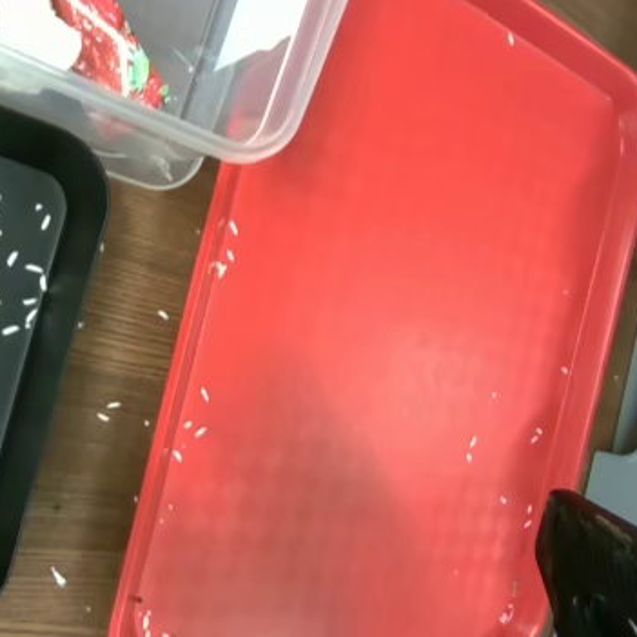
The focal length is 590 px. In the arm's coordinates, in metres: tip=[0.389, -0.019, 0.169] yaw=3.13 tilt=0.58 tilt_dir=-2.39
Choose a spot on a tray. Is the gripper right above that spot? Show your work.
Tray: pixel (414, 254)
Spot straight below the gripper: (79, 362)
Offset right in the picture ≈ 0.183 m
Offset up in the picture ≈ 0.051 m
Picture right, in the arm's axes = (cos(yaw), sin(yaw)) = (cos(3.13), sin(3.13)) = (-1.000, 0.012)
Picture up, in the arm's axes = (-sin(yaw), cos(yaw)) = (-0.012, -1.000)
Move = offset right × picture right + offset up × picture up = 0.183 × (-1.000, 0.012) + 0.051 × (-0.012, -1.000) = (-0.184, -0.049) m
New position = tip + move = (0.389, -0.019) + (-0.184, -0.049) = (0.205, -0.068) m
Distance to move = √((-0.184)² + (-0.049)²) = 0.190 m
Lined up (within 0.02 m)? 0.190 ≥ 0.02, so no
